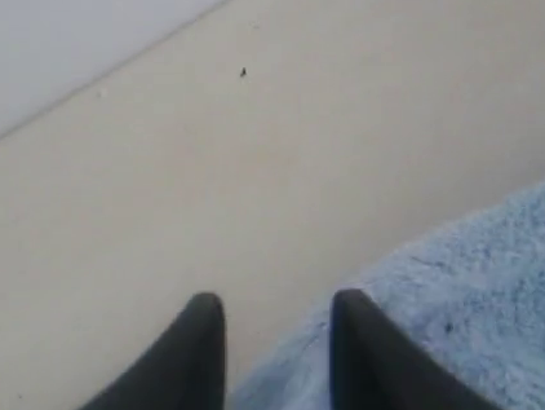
Q1. distance camera the towel at 537,307
A1. around 9.7 inches

Q2. Is the towel at 537,307 left or right of the robot hand?
A2. right

